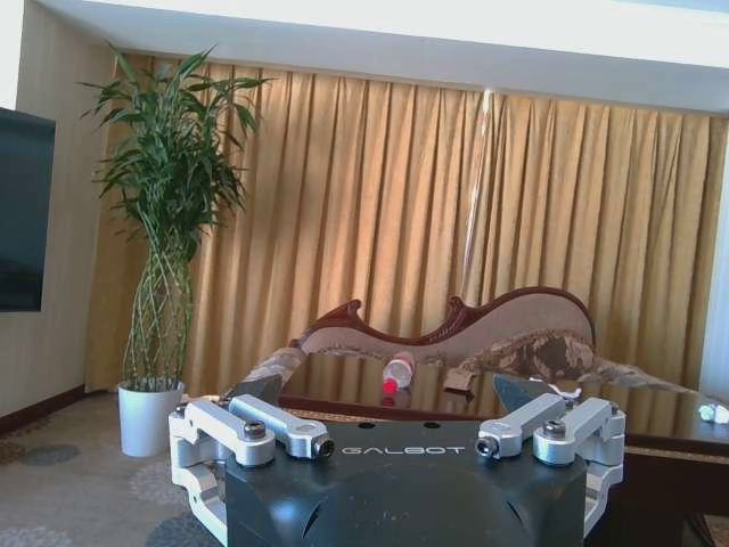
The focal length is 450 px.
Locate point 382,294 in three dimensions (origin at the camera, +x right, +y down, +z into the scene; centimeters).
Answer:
(11.2, 10.7, 306.2)

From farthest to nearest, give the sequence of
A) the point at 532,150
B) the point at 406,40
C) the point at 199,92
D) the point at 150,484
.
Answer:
the point at 532,150 → the point at 199,92 → the point at 406,40 → the point at 150,484

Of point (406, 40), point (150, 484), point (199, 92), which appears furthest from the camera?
point (199, 92)

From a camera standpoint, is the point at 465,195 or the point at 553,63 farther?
the point at 465,195

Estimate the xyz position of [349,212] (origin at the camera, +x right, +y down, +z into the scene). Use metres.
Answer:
(-0.114, -0.453, 3.072)

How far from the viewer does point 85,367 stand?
3.052 meters

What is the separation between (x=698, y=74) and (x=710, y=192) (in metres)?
1.056

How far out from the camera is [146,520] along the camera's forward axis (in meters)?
1.789

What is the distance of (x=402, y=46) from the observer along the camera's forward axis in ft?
7.804

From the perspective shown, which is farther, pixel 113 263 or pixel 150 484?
pixel 113 263

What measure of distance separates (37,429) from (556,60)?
3.496m

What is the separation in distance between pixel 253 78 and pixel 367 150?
3.014ft

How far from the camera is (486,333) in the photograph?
2.492m

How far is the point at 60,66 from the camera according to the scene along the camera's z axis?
2549 millimetres

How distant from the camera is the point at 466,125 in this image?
304.4 centimetres

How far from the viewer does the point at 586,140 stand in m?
3.101

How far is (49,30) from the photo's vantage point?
7.990 feet

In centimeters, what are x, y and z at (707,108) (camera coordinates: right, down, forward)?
(218.7, -108.6, 284.2)

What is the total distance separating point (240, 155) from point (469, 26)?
1.661 meters

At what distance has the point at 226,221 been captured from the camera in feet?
10.061

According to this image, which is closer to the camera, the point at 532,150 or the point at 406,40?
the point at 406,40

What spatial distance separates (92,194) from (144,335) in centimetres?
121.3

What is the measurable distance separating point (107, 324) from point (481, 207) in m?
2.669
